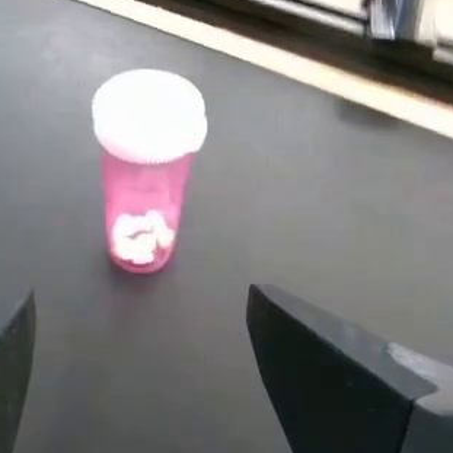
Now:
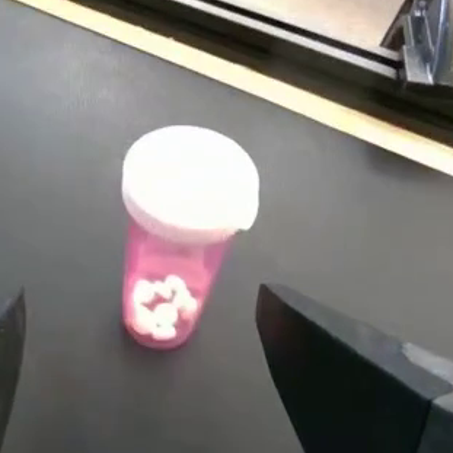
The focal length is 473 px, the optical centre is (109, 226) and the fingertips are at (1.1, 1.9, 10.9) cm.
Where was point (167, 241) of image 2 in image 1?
[132, 165]
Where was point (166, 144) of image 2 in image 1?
[132, 86]
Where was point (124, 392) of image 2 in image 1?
[115, 319]
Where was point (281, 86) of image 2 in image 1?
[261, 47]
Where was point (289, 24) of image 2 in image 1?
out of view
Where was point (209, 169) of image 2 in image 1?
[166, 105]
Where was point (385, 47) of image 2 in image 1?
[358, 7]
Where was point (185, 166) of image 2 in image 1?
[147, 103]
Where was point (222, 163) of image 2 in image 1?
[175, 99]
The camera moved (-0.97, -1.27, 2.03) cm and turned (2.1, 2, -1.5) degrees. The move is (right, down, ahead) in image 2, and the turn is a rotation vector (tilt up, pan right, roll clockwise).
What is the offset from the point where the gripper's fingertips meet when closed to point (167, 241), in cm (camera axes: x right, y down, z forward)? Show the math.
In image 1: (132, 165)
Lens distortion: small
Corrected for the turn = (132, 165) rotated by (-2.1, -2, 1.5) degrees = (117, 183)
Parallax in y = 183 - 241 = -58 px
Pixels from centre = 183 - 226 = -43 px
Depth = (focal length * move down - pixels from centre * move ahead) / parallax = (473 * (-1.27) - (-43) * 2.03) / (-58) = (-600.71 - (-87.29)) / (-58) = -513.42 / (-58) = 8.9 cm
Right of the camera = (x - centre x) * depth / focal length = (167 - 109) * 8.9 / 473 = 1.1 cm
Down from the camera = (y - centre y) * depth / focal length = (241 - 226) * 8.9 / 473 = 0.3 cm
From the fingertips = (right, down, depth) - fingertips = (1.1, 0.3, 8.9) - (1.1, 1.9, 10.9) = (0.0, -1.6, -2.0) cm
Would closing now pinch that exact spot? no
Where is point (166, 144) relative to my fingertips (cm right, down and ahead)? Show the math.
In image 1: (132, 86)
Lens distortion: small
Corrected for the turn = (132, 86) rotated by (-2.1, -2, 1.5) degrees = (119, 105)
Parallax in x = 119 - 166 = -47 px
Pixels from centre = 119 - 109 = 10 px
Depth = (focal length * move right - pixels from centre * move ahead) / parallax = (473 * (-0.97) - 10 * 2.03) / (-47) = (-458.81 - 20.3) / (-47) = -479.11 / (-47) = 10.2 cm
Right of the camera = (x - centre x) * depth / focal length = (166 - 109) * 10.2 / 473 = 1.2 cm
Down from the camera = (y - centre y) * depth / focal length = (144 - 226) * 10.2 / 473 = -1.8 cm
From the fingertips = (right, down, depth) - fingertips = (1.2, -1.8, 10.2) - (1.1, 1.9, 10.9) = (0.1, -3.7, -0.7) cm
Would closing now pinch that exact spot? no
